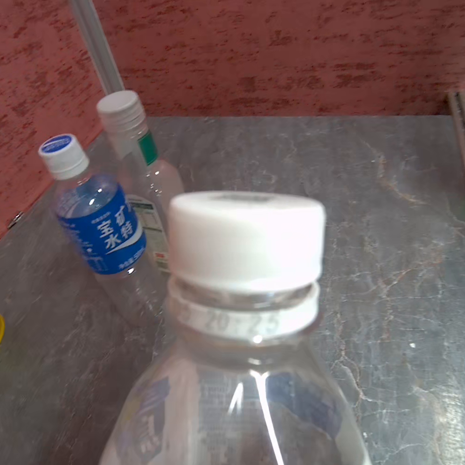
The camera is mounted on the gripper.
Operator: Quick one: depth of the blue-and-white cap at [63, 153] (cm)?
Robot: 24.2 cm
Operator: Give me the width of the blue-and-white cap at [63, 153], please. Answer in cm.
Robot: 3.0 cm
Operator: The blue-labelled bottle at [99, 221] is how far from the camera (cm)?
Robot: 27.1 cm
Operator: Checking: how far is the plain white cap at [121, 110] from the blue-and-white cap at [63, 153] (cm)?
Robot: 7.1 cm
